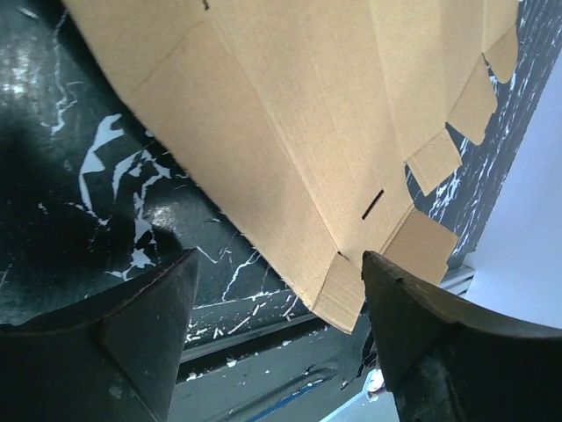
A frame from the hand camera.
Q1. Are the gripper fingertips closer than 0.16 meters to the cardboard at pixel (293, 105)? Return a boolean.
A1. True

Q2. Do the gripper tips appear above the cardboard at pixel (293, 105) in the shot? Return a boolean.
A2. False

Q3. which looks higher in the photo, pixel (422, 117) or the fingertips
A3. Pixel (422, 117)

